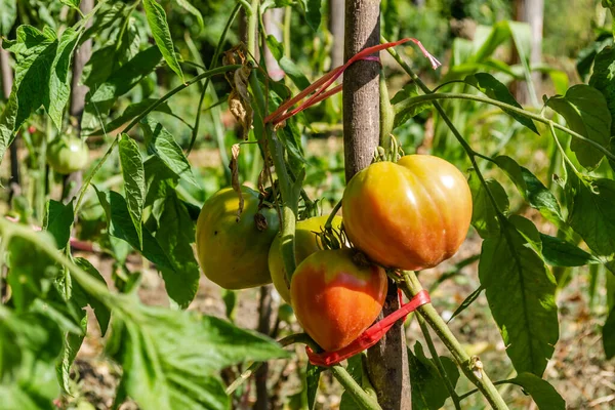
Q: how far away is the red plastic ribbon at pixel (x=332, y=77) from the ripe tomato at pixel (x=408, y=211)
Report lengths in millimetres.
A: 147
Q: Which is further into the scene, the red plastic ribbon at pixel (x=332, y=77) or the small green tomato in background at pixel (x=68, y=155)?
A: small green tomato in background
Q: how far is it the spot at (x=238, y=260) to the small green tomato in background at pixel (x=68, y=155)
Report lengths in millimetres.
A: 581
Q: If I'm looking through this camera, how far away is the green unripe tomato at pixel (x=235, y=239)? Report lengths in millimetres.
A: 874
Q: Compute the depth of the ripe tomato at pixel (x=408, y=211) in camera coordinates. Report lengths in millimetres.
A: 776
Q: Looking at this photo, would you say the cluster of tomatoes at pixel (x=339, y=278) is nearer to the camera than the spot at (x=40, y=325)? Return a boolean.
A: false
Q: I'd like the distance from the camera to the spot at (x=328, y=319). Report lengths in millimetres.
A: 782
